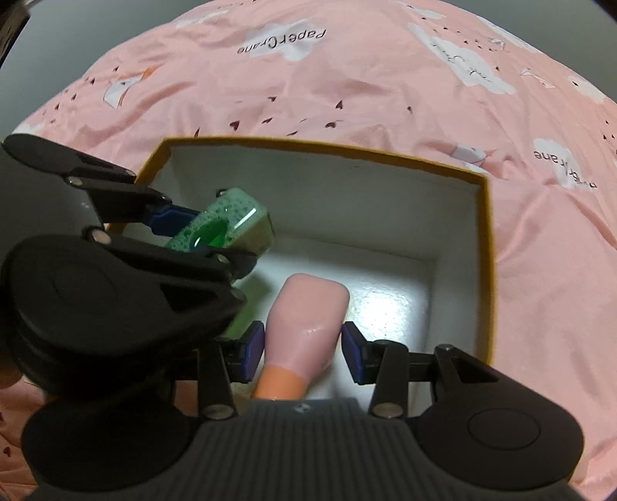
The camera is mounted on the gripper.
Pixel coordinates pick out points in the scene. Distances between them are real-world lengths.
How much is the distance from the spot at pixel column 375, row 61 to the spot at pixel column 116, row 160? Roughly is fine. 377 millimeters
How much farther away does the spot at pixel column 116, row 160 sit than the spot at pixel column 332, row 199? Roughly is fine. 78 millimeters
Depth reading at the spot at pixel column 375, row 61? Roughly is fine. 342 millimeters
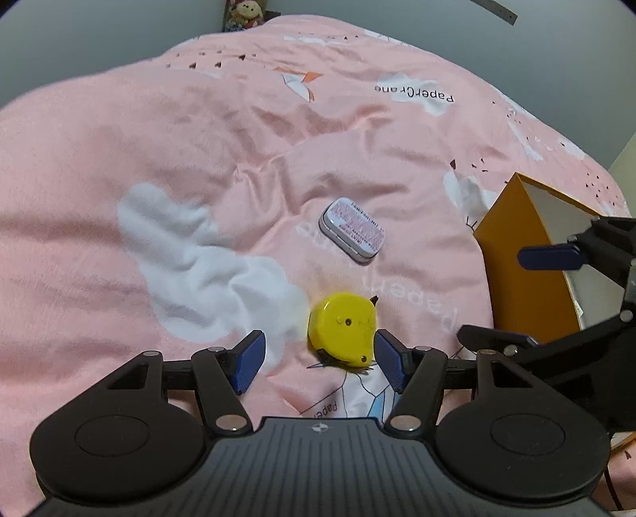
How much is the distance from the spot at pixel column 399, row 156 to the spot at pixel column 78, row 321? Roughly is fine. 348 millimeters
How much farther away does the spot at pixel column 392, row 16 sit than the spot at pixel column 399, row 156? Roughly is fine. 1072 millimeters
Depth reading at the spot at pixel column 195, row 152? Roughly is fine. 194 millimeters
